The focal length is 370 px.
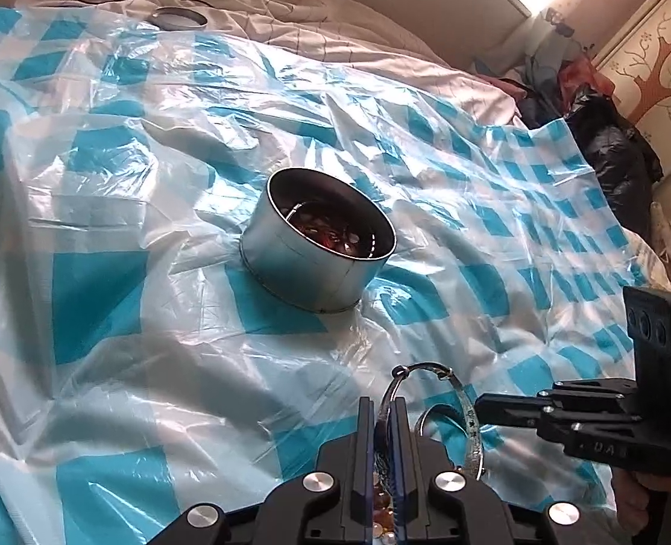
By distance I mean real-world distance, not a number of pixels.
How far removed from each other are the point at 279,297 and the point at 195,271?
0.06 m

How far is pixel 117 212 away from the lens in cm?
18.1

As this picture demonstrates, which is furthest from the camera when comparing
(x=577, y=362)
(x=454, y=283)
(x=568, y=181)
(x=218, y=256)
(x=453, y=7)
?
(x=453, y=7)

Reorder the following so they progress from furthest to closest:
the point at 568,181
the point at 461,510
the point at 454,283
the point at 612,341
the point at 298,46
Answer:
1. the point at 568,181
2. the point at 298,46
3. the point at 612,341
4. the point at 454,283
5. the point at 461,510

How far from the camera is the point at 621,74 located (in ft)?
3.99

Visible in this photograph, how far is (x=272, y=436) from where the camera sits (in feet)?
0.55

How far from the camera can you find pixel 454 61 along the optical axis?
119.0cm

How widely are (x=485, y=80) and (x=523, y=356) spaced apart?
3.634 ft

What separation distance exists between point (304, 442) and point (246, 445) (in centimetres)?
3.0

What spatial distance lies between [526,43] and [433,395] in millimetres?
1431

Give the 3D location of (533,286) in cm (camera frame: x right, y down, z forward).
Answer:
(23.6, 1.2, 40.1)

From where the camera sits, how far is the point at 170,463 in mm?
134

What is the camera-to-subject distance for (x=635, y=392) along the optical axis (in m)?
0.19

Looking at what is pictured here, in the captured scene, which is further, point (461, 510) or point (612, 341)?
point (612, 341)

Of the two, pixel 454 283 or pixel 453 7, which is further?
pixel 453 7

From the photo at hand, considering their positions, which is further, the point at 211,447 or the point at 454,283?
the point at 454,283

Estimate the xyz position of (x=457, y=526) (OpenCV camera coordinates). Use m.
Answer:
(0.024, 0.051, 0.059)

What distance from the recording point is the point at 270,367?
185mm

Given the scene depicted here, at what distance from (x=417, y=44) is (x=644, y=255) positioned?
0.87 meters

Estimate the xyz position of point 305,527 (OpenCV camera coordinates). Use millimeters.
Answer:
(-7, 50, 61)

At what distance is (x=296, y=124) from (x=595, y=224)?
0.77 metres

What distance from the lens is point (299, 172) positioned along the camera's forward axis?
270mm

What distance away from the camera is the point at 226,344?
0.595 feet
